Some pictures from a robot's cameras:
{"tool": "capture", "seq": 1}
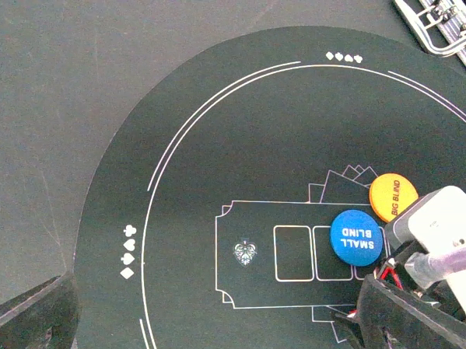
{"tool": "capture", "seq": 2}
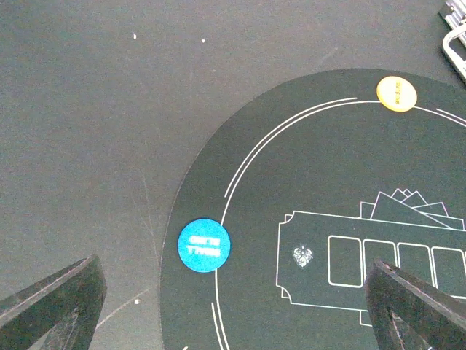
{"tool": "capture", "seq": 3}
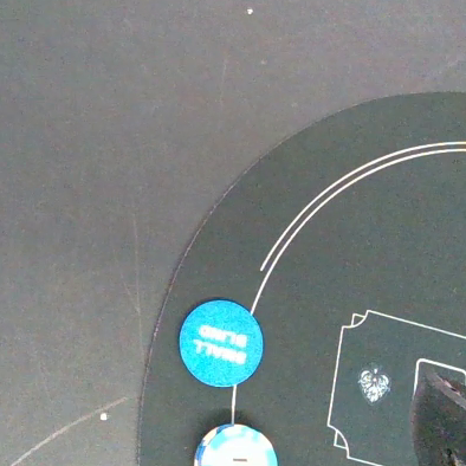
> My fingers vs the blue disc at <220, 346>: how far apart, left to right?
Right: 10 mm
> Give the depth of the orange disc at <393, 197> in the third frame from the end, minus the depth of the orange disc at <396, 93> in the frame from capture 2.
-66 mm
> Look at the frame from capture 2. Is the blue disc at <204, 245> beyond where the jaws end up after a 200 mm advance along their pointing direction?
No
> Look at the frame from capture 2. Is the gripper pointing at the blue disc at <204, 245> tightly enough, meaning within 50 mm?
No
